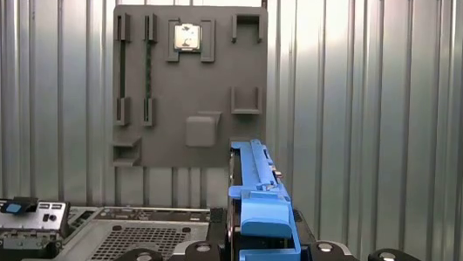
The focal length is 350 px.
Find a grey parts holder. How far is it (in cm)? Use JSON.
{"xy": [190, 72], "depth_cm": 46.6}
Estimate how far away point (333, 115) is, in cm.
47.8
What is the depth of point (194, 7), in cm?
46.4
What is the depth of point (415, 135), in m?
0.48
